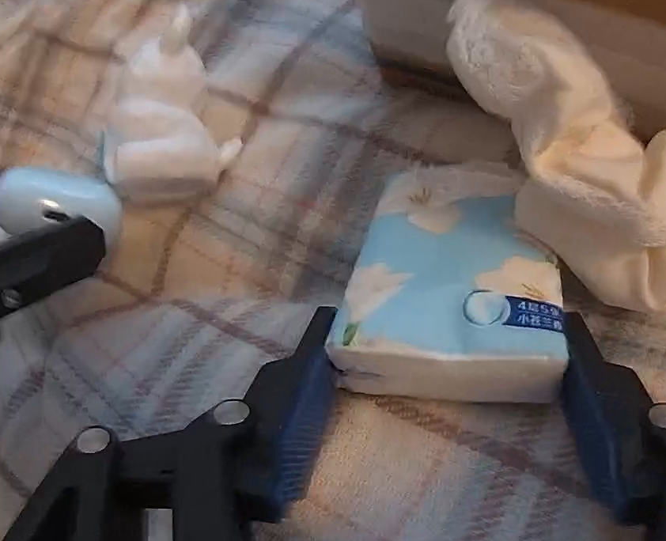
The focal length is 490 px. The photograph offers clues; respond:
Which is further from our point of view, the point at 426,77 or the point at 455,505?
the point at 426,77

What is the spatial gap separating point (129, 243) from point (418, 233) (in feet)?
0.418

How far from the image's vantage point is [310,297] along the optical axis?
16.3 cm

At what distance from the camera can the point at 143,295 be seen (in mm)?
182

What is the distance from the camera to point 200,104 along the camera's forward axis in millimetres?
190

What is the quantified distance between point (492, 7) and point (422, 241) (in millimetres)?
60

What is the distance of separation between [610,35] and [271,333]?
4.93 inches

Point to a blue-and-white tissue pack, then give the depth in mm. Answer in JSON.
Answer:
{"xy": [450, 304], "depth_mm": 107}

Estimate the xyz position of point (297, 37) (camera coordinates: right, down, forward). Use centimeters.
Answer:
(-1.9, -9.9, 19.5)

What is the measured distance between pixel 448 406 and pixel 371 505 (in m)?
0.030

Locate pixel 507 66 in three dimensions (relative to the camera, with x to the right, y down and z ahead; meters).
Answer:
(0.034, -0.041, 0.088)

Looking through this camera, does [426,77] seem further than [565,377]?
Yes

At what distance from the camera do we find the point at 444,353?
3.91 inches

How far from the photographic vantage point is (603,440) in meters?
0.071

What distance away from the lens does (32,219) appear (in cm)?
13.2

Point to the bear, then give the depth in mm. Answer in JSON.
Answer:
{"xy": [165, 130], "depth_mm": 160}

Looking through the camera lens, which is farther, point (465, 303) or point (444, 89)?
point (444, 89)

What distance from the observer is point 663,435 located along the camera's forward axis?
0.064 m

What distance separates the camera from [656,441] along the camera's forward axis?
6.5cm
